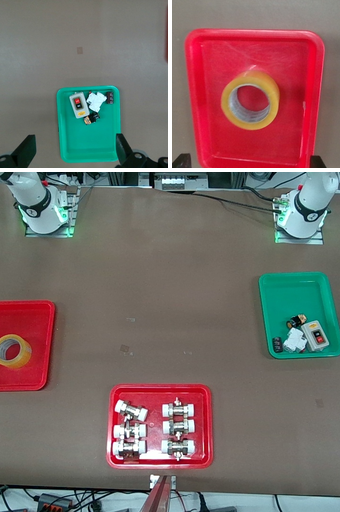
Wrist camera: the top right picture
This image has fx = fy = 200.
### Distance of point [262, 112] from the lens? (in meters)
approximately 0.433 m

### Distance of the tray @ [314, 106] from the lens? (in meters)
approximately 0.399 m

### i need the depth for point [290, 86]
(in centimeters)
approximately 41.7 cm

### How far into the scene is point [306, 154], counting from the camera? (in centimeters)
approximately 43.5 cm

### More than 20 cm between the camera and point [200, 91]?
yes

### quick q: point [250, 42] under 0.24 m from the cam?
no

